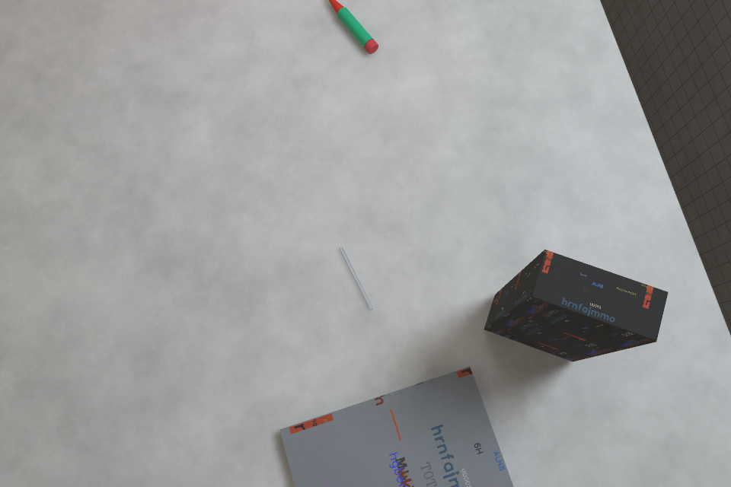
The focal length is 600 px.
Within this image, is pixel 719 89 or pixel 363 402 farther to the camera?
pixel 719 89

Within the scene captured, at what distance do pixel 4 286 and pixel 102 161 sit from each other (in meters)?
0.168

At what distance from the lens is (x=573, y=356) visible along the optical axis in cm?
58.6

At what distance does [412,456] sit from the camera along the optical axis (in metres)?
0.576

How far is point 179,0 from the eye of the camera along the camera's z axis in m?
0.732

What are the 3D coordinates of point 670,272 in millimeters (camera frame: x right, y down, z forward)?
(327, 31, 639)

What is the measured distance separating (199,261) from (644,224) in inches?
19.13

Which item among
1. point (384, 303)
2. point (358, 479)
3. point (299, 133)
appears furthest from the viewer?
point (299, 133)

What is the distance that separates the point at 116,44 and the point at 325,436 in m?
0.517

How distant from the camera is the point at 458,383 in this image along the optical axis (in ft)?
1.951

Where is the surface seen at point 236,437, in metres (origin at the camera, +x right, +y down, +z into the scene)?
(-0.128, 0.193, 0.593)

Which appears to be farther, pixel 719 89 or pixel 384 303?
pixel 719 89

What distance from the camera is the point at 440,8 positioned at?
728 mm

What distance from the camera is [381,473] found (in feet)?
1.876

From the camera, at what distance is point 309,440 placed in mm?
580

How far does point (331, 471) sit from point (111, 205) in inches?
14.58

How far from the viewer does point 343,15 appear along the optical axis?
2.327 feet
